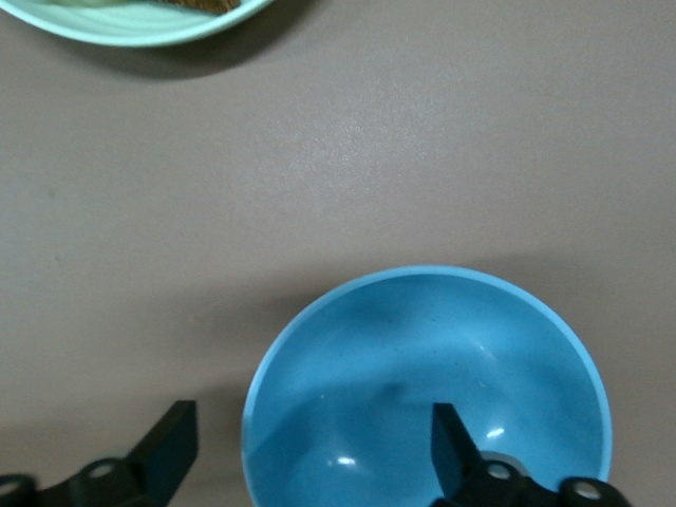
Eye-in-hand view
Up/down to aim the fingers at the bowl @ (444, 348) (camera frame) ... up
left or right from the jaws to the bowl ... right
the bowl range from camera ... 19 centimeters
